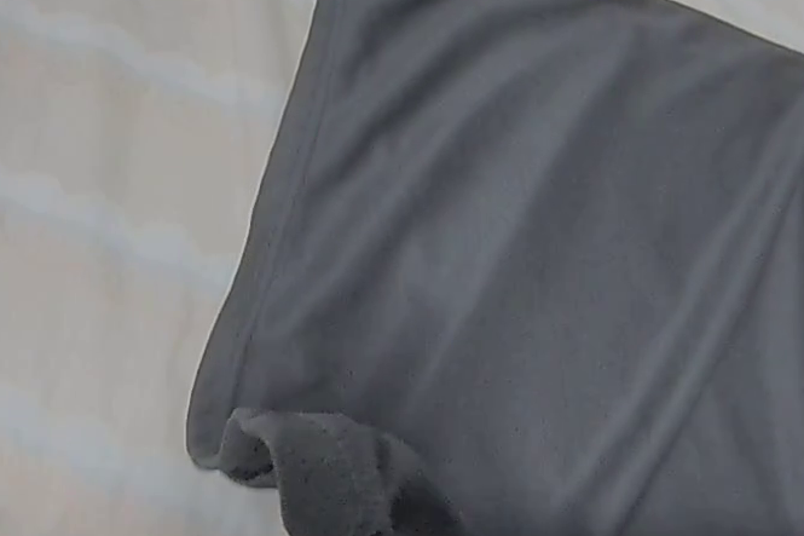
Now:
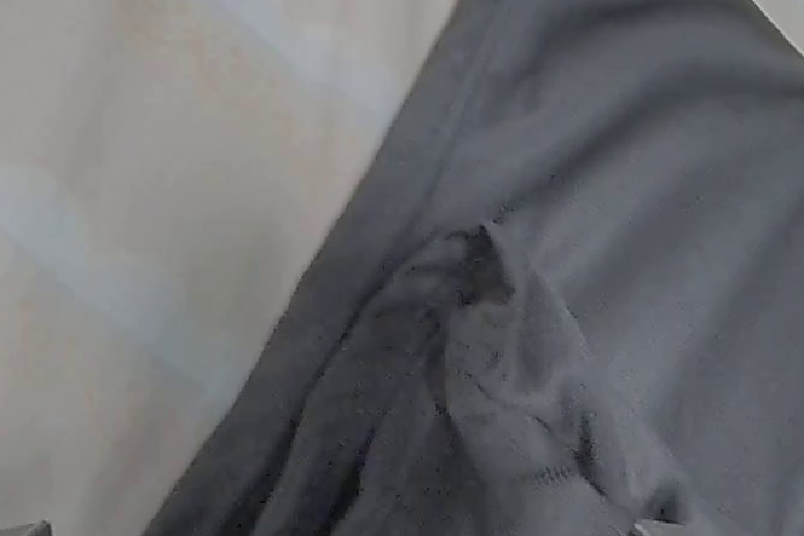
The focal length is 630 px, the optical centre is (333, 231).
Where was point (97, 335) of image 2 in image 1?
[147, 269]
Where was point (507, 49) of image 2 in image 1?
[346, 48]
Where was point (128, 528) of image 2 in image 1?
[190, 372]
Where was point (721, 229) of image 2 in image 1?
[541, 109]
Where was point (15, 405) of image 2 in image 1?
[110, 317]
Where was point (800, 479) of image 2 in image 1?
[684, 264]
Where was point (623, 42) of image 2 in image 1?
[428, 17]
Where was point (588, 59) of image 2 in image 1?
[403, 36]
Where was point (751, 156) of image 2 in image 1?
[557, 55]
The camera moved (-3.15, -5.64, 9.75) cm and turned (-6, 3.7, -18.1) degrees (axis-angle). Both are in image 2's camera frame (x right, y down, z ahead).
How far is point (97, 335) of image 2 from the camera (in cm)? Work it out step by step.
In image 1: (147, 269)
Lens distortion: too large to triangulate
Depth by eye ~ 12.8 cm
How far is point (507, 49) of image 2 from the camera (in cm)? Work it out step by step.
In image 1: (346, 48)
Lens distortion: too large to triangulate
Depth by eye ~ 17.4 cm
